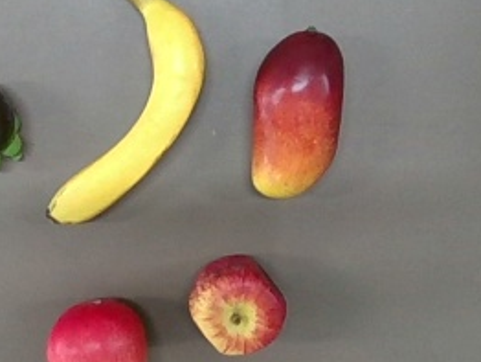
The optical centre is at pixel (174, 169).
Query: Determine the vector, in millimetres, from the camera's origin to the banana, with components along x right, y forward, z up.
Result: (-51, 523, -8)
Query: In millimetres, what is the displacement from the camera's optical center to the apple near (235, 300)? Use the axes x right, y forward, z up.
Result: (44, 508, -93)
